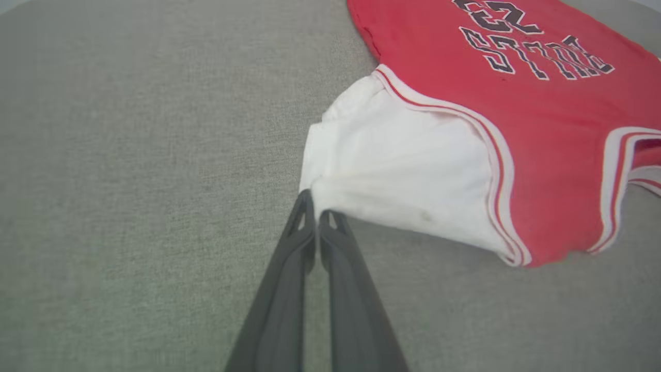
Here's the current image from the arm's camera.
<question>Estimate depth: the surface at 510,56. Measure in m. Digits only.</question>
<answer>0.237</answer>
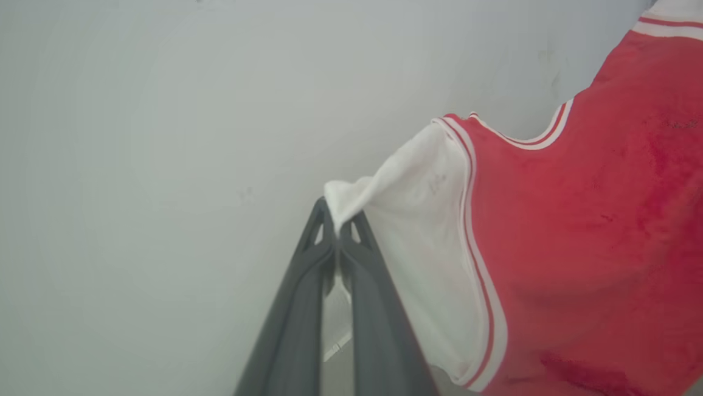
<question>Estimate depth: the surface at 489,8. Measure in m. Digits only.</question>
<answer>0.480</answer>
